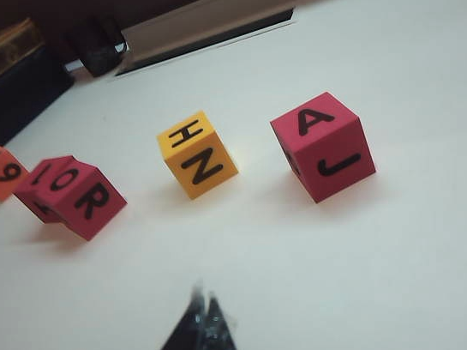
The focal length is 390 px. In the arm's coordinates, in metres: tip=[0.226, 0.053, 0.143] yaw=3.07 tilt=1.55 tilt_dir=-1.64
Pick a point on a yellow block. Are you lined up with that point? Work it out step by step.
Yellow block: pixel (196, 155)
Where the gripper would land if lowered straight down: below the picture
Gap right in the picture ≈ -0.070 m
Gap up in the picture ≈ 0.219 m
Picture right, in the arm's axes = (cos(yaw), sin(yaw)) = (cos(3.07), sin(3.07)) = (-0.997, 0.072)
Picture up, in the arm's axes = (-sin(yaw), cos(yaw)) = (-0.072, -0.997)
Move = gap right * picture right + gap up * picture up = -0.070 * (-0.997, 0.072) + 0.219 * (-0.072, -0.997) = (0.054, -0.223) m
Goal = tip + move = (0.226, 0.053) + (0.054, -0.223) = (0.280, -0.170) m
Distance to move = sqrt(0.054^2 + (-0.223)^2) = 0.229 m
Lined up (within 0.02 m)? 0.229 >= 0.02, so no
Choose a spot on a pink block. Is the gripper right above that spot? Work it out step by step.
Pink block: pixel (323, 146)
Where the gripper would land if lowered straight down: below the picture
Gap right in the picture ≈ 0.034 m
Gap up in the picture ≈ 0.164 m
Picture right, in the arm's axes = (cos(yaw), sin(yaw)) = (cos(3.07), sin(3.07)) = (-0.997, 0.072)
Picture up, in the arm's axes = (-sin(yaw), cos(yaw)) = (-0.072, -0.997)
Move = gap right * picture right + gap up * picture up = 0.034 * (-0.997, 0.072) + 0.164 * (-0.072, -0.997) = (-0.046, -0.161) m
Goal = tip + move = (0.226, 0.053) + (-0.046, -0.161) = (0.180, -0.108) m
Distance to move = sqrt((-0.046)^2 + (-0.161)^2) = 0.167 m
Lined up (within 0.02 m)? 0.167 >= 0.02, so no
